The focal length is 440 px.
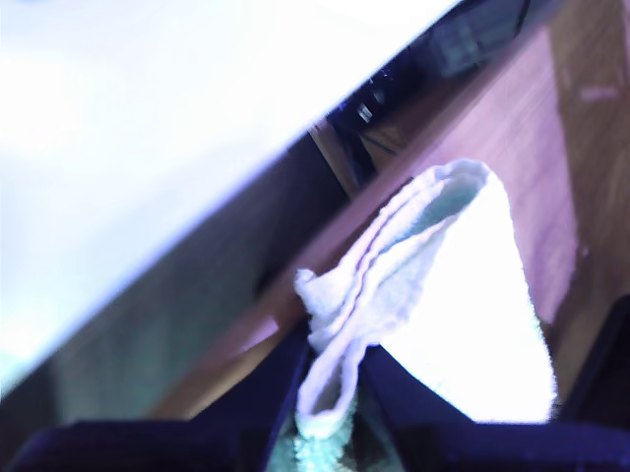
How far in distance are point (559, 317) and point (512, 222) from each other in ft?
0.212

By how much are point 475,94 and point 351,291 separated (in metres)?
0.122

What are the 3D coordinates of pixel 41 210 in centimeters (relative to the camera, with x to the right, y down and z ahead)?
(-6.2, -0.6, 9.9)

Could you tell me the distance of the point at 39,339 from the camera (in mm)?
98

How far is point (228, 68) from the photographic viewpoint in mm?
124

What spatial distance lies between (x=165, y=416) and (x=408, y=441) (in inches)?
2.82

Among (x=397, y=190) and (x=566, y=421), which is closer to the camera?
(x=397, y=190)

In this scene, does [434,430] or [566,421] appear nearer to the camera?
[434,430]

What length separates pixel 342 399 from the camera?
9.6 centimetres

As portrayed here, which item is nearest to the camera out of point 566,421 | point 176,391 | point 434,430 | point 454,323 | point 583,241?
point 434,430

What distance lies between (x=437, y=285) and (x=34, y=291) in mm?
103

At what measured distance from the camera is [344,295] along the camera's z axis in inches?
4.74

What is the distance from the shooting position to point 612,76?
0.281 metres

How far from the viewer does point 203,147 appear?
0.391 ft

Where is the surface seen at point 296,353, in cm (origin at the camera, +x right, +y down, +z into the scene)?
(-0.6, 2.7, 10.5)

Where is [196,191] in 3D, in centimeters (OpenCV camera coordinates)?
(-3.3, -1.3, 11.8)

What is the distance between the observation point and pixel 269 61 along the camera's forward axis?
134 millimetres

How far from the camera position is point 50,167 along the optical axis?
101 mm

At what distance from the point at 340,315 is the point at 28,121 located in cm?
8.5

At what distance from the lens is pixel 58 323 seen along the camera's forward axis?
0.329ft

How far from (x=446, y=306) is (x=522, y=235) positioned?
0.097m

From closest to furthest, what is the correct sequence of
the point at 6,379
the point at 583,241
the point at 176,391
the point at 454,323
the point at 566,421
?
the point at 6,379 → the point at 176,391 → the point at 454,323 → the point at 566,421 → the point at 583,241
